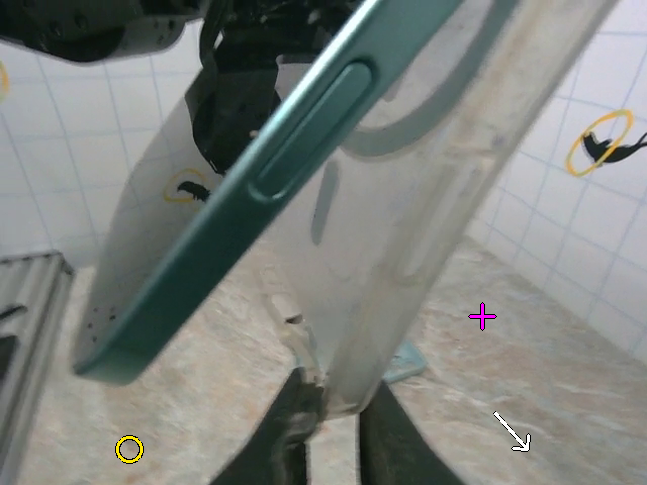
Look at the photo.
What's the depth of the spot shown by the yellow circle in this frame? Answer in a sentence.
The spot shown by the yellow circle sits about 384 mm away.
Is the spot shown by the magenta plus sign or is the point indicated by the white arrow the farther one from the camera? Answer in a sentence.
The spot shown by the magenta plus sign is farther.
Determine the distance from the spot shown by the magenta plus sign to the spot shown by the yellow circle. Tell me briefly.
Roughly 473 mm in a straight line.
